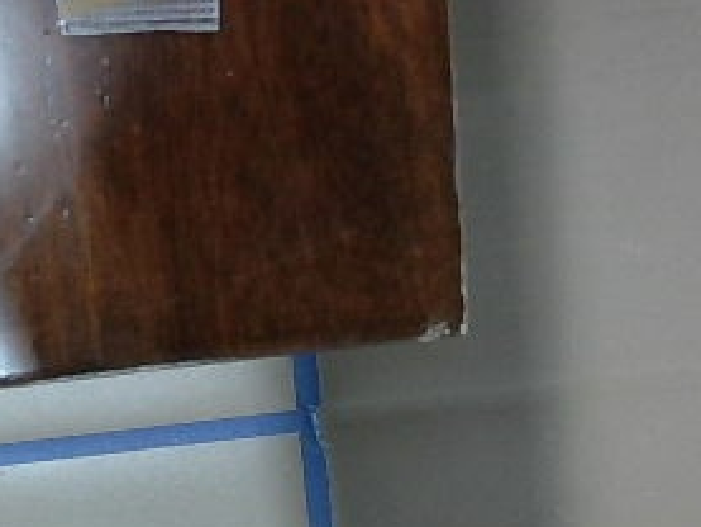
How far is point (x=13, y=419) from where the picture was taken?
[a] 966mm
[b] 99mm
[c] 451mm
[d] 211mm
[c] 451mm
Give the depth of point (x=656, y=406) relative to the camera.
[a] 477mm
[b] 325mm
[a] 477mm
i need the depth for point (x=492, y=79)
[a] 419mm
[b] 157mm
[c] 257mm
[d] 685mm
[a] 419mm
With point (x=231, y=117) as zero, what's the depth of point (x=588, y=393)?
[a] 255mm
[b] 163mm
[a] 255mm
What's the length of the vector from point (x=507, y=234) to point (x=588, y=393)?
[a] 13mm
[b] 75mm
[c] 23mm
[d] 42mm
[b] 75mm
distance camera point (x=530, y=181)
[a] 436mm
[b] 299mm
[a] 436mm
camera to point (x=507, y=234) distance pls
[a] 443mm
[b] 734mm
[a] 443mm
